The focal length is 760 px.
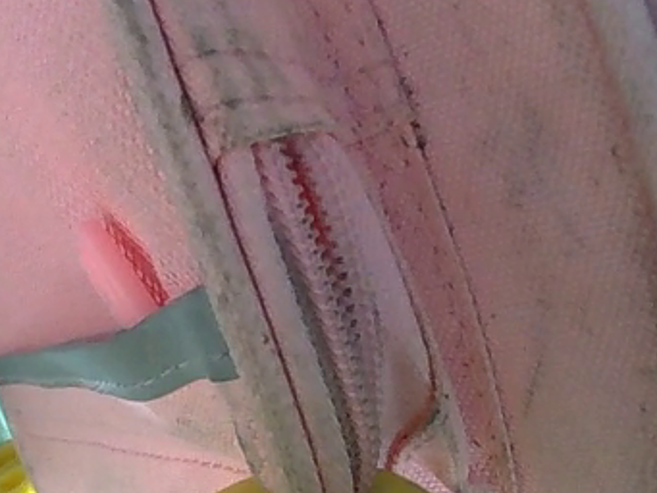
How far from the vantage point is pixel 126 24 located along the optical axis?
0.224 ft

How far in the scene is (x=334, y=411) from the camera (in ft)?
0.246

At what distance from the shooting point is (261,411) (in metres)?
0.073

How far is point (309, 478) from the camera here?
75mm

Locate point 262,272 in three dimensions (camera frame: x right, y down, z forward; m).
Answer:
(-0.006, 0.002, 0.071)

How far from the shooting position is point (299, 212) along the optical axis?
0.073 metres

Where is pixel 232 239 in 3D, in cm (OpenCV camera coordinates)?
(-0.9, -0.1, 7.0)

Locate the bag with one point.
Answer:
(469, 72)

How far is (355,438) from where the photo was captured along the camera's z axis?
0.256 feet

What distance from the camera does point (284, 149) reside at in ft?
0.239

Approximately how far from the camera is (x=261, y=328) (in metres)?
0.071
